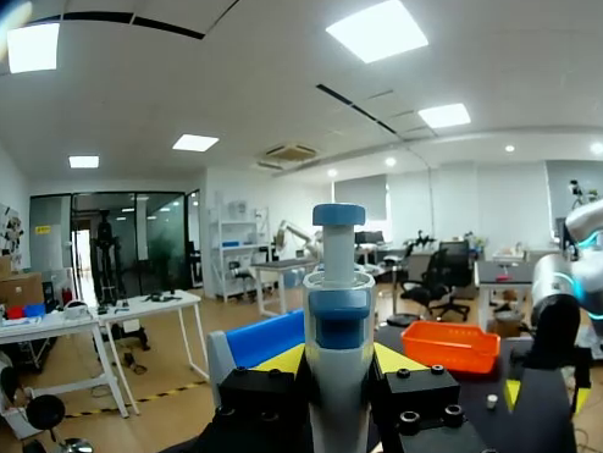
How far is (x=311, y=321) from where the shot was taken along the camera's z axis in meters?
0.08

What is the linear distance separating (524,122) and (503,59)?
5.465 ft

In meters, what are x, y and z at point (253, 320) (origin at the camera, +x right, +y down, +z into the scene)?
(-0.690, 1.273, 3.370)

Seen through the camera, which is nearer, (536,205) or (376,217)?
(536,205)

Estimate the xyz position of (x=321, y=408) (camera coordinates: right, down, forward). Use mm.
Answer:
(5, 64, 75)

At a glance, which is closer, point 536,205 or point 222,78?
point 222,78

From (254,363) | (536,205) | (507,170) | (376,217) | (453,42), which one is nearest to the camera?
(254,363)

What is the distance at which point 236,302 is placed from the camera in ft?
14.36

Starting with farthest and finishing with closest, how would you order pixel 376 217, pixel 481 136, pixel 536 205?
pixel 376 217 → pixel 536 205 → pixel 481 136

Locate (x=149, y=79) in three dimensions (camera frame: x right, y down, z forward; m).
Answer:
(-1.460, -1.378, 1.828)

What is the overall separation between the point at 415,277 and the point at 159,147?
15.235 feet

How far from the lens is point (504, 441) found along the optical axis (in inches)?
9.19

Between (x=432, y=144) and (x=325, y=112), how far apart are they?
1.93 metres

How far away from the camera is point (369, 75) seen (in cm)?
211.5

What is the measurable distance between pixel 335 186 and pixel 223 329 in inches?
180.55

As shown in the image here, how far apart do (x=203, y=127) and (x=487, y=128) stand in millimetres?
4014

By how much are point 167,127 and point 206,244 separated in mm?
2554

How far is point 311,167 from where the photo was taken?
5170 millimetres

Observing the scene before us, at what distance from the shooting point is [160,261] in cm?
516.4

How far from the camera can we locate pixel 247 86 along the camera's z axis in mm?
2290

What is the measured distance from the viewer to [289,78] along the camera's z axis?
221.3 cm

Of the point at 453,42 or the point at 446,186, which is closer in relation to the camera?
the point at 453,42

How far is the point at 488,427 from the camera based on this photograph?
288 millimetres
